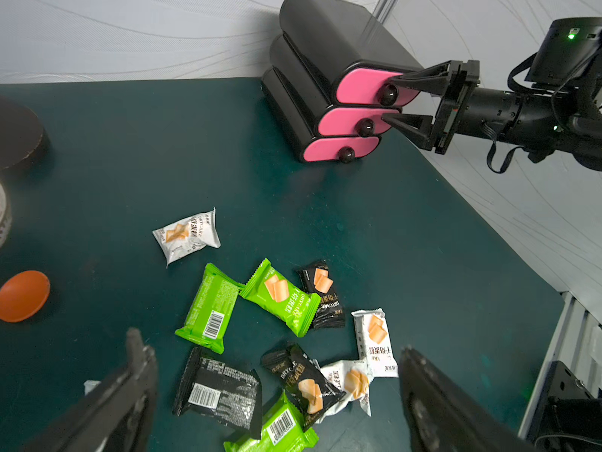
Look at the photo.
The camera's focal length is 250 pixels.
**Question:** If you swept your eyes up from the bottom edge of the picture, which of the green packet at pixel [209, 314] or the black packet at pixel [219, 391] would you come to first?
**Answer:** the black packet

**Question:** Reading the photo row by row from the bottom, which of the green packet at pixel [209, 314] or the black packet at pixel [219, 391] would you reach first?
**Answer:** the black packet

